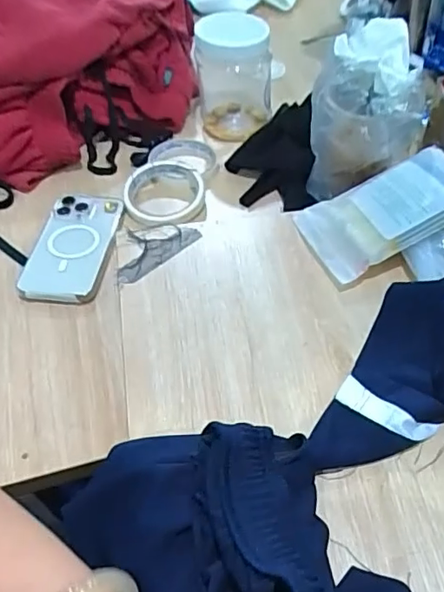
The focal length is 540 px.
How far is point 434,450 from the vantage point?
0.405m

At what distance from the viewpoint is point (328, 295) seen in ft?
1.723

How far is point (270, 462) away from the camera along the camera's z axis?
35.0 cm

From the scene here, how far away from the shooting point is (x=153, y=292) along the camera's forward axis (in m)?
0.545

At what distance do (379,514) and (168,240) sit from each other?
0.349m

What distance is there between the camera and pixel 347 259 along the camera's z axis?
0.527 m

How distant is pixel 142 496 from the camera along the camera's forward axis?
37.2 centimetres

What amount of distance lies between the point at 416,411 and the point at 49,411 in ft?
1.059

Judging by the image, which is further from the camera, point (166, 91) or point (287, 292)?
point (166, 91)

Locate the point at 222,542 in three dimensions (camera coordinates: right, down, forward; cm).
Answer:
(0.0, 15.3, 31.9)

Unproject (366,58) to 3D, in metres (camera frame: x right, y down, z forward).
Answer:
(0.139, -0.219, 0.539)

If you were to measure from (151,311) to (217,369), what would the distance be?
9.5 centimetres

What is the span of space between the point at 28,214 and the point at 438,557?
579 millimetres

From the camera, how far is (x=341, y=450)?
402 millimetres

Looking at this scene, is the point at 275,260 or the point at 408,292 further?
the point at 275,260

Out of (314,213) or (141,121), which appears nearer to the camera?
(314,213)

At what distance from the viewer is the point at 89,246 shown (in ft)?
2.100

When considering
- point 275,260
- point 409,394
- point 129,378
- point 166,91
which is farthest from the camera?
point 166,91

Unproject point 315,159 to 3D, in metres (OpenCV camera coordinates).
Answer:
(0.105, -0.144, 0.611)

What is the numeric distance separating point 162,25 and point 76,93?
0.492 ft

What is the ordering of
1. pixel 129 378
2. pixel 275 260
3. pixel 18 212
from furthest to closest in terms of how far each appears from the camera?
pixel 18 212
pixel 275 260
pixel 129 378

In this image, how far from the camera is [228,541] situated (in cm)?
31.7

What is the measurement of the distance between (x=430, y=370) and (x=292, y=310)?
15.4 centimetres
